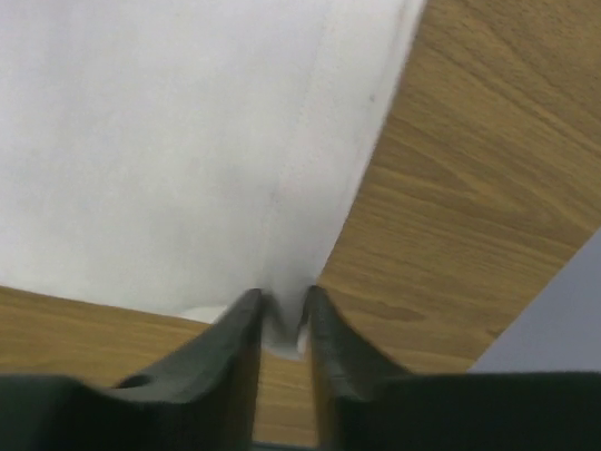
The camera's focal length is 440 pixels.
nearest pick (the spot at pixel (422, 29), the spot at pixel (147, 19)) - the spot at pixel (147, 19)
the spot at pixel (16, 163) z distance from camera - 14.9 cm
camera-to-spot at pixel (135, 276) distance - 18.6 cm
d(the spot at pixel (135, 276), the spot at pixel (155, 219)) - 3.0 cm
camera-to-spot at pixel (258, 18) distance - 14.2 cm
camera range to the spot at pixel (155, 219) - 17.3 cm
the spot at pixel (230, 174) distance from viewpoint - 16.8 cm
